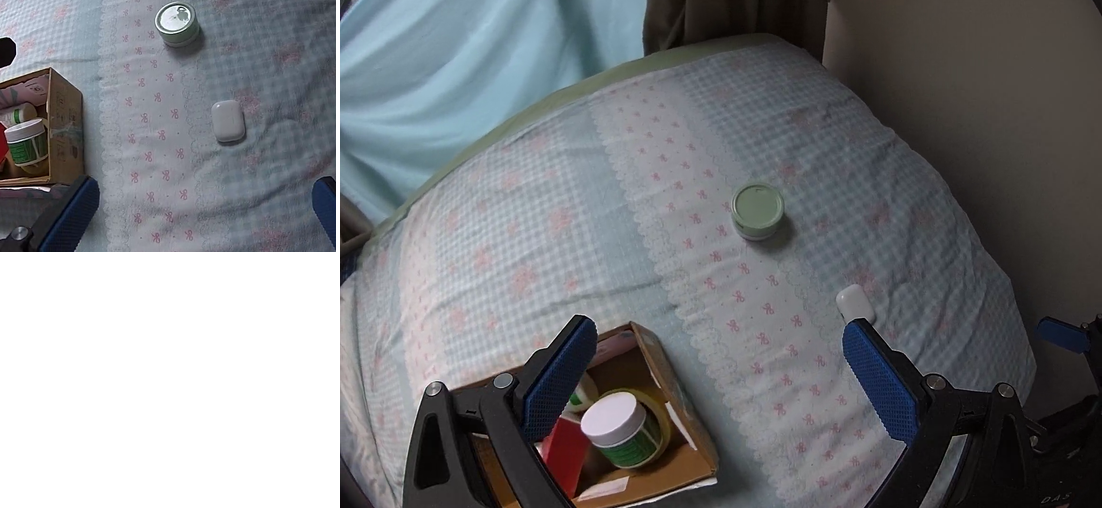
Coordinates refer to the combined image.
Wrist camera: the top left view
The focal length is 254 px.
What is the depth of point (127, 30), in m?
0.439
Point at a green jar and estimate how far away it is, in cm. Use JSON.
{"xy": [177, 24], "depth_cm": 39.1}
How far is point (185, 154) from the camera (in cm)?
36.3
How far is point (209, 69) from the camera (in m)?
0.401
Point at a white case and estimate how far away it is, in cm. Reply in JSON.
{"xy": [228, 121], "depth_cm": 35.8}
